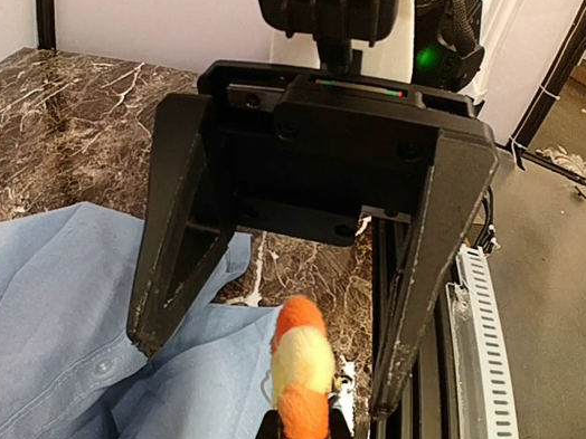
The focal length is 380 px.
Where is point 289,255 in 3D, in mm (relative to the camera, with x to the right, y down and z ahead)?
(-4, 36, 381)

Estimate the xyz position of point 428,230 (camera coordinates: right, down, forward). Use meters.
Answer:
(0.035, 0.003, 0.094)

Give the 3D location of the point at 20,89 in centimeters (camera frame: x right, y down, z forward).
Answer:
(-44.2, -21.4, 49.1)

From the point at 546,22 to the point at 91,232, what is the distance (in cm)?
74.0

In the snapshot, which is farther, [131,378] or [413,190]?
[131,378]

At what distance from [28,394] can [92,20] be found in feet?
2.500

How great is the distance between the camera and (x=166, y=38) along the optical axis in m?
0.658

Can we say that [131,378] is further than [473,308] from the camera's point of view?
No

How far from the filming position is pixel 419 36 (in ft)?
0.652

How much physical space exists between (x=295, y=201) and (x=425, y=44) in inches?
5.20

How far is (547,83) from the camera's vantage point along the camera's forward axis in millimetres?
582

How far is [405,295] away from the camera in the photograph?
90 millimetres

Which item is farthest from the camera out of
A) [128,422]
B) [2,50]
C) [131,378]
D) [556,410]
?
[2,50]

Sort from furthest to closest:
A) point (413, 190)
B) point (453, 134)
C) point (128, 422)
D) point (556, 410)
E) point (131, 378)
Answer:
point (556, 410) → point (131, 378) → point (128, 422) → point (413, 190) → point (453, 134)

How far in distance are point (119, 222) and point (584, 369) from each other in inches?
20.06

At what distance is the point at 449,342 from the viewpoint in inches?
13.41

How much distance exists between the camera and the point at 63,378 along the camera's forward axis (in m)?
0.150

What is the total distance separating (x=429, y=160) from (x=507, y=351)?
332mm

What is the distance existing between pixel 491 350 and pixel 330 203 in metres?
0.306

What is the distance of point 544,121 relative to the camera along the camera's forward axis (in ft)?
2.068

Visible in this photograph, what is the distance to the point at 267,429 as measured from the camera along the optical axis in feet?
0.257

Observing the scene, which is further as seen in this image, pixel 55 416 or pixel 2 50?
pixel 2 50

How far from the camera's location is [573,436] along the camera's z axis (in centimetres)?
28.0
